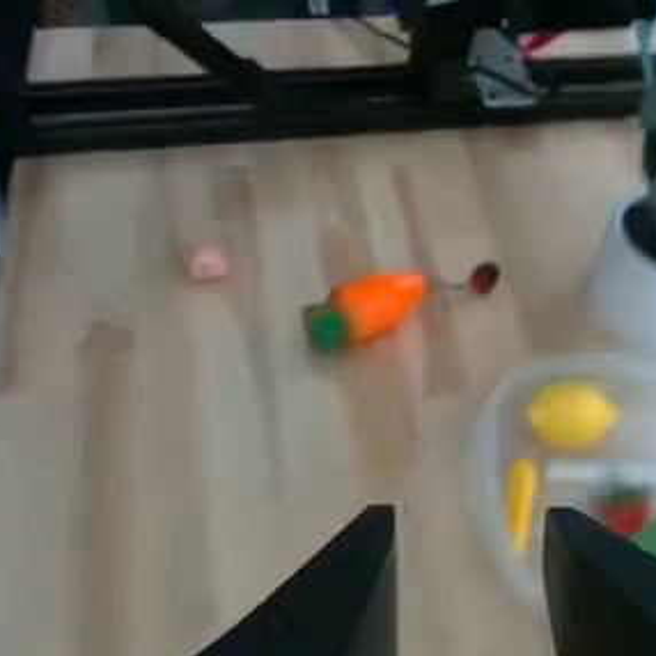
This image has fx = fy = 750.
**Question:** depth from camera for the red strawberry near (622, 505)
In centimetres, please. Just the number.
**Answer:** 45.6

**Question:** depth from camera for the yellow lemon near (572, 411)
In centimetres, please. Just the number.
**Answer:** 44.6

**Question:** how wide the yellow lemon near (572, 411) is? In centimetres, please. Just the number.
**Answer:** 4.5

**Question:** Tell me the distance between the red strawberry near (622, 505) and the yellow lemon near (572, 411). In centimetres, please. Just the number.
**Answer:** 6.7

